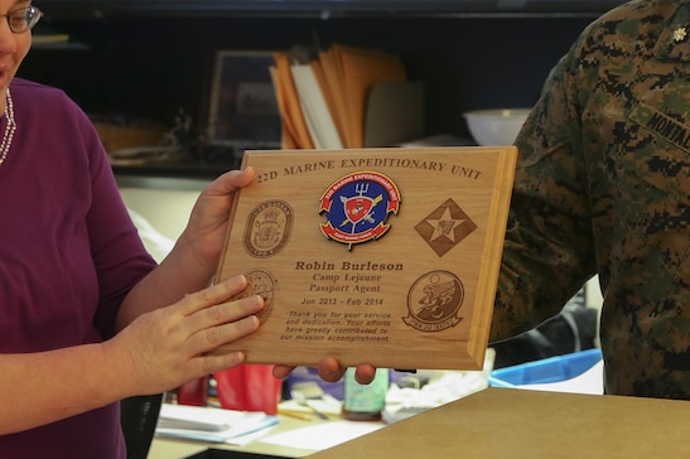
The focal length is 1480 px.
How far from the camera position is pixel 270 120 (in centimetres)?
331

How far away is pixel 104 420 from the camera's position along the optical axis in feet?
5.96

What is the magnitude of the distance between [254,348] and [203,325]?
2.6 inches

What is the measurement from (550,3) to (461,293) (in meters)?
1.39

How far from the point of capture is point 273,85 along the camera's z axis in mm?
3289

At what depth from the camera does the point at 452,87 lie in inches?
132

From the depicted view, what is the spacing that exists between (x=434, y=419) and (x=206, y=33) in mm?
2154

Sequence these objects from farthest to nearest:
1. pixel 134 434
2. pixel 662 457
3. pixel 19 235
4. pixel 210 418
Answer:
pixel 210 418 > pixel 134 434 > pixel 19 235 > pixel 662 457

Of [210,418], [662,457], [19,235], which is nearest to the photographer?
[662,457]

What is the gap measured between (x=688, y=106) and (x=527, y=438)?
1.89 feet

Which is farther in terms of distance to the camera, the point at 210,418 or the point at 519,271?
the point at 210,418

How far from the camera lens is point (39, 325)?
5.69ft

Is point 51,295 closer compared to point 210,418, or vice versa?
point 51,295

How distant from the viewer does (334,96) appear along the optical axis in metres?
3.14

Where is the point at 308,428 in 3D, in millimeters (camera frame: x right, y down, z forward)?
(-70, 382, 2869)

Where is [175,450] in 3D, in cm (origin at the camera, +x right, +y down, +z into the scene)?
(-31, 41, 274)

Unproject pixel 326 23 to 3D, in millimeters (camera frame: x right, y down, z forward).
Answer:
(-44, -478, 3427)

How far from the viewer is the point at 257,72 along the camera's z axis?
132 inches

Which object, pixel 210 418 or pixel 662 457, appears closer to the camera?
pixel 662 457

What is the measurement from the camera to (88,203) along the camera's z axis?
6.11 feet

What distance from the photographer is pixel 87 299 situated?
1825 millimetres

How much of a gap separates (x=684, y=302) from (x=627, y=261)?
95 millimetres

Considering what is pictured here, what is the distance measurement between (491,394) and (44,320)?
1.72 feet
